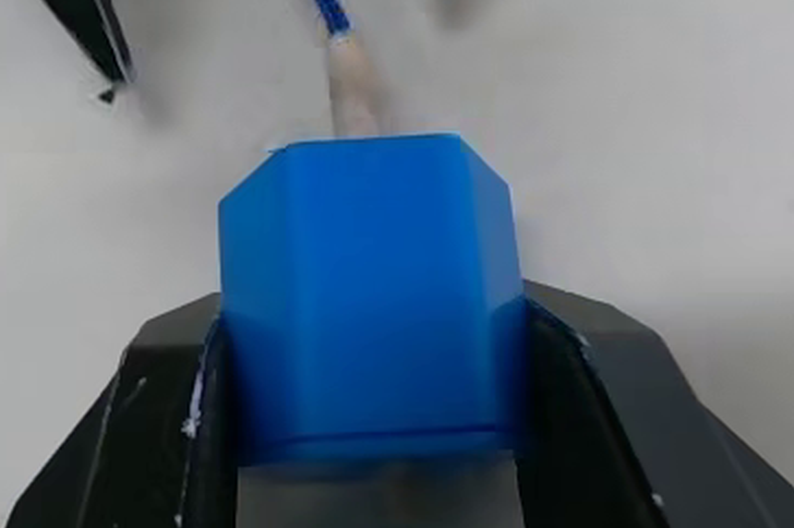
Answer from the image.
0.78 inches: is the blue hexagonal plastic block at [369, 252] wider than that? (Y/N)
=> Y
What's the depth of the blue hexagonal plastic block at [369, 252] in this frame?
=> 3 inches
